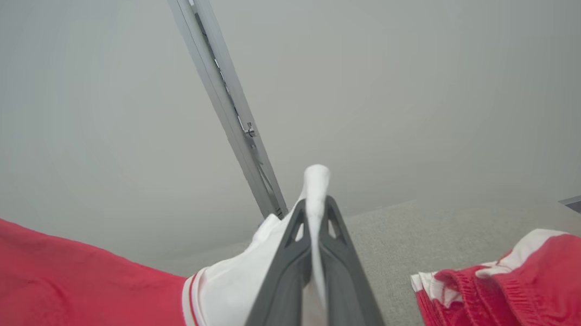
Question: Find the depth of pixel x=231, y=161.
Answer: Judging by eye, pixel x=231, y=161 is 25.5 inches from the camera.

Question: Let me know the depth of pixel x=451, y=150.
Answer: Looking through the camera, pixel x=451, y=150 is about 23.0 inches away.

Question: What depth would a depth sensor at the camera report for pixel x=346, y=186?
Answer: The distance from the camera to pixel x=346, y=186 comes out to 25.4 inches.

